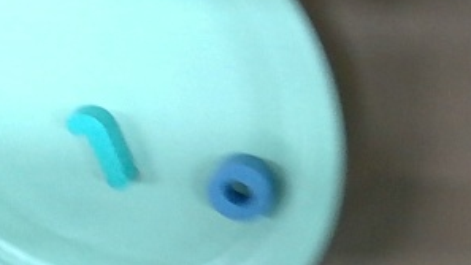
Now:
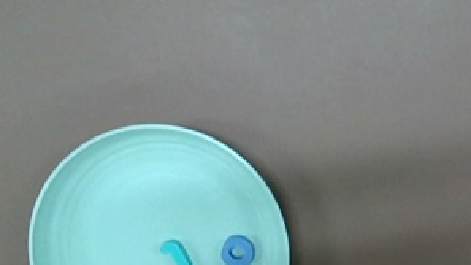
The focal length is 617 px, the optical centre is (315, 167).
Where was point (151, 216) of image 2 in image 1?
[52, 48]
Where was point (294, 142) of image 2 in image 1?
out of view
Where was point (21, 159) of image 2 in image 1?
out of view
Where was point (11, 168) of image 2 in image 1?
out of view
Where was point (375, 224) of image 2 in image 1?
out of view
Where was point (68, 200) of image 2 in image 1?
out of view
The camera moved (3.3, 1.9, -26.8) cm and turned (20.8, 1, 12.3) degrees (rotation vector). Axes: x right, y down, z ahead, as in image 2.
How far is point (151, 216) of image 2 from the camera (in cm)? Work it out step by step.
In image 1: (52, 48)
Lens distortion: small
Without the rotation = (52, 48) rotated by (-20.8, -1, -12.3) degrees = (40, 334)
Parallax in y = 334 - 216 = 118 px
Pixels from centre = 334 - 167 = 167 px
Depth = (focal length · move down - pixels from centre · move ahead) / parallax = (617 · 1.9 - 167 · (-26.8)) / 118 = (1172.3 - (-4475.6)) / 118 = 5647.9 / 118 = 47.9 cm
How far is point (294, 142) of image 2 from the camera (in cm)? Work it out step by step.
In image 1: out of view, so can't triangulate
Estimated depth ≈ 47.2 cm
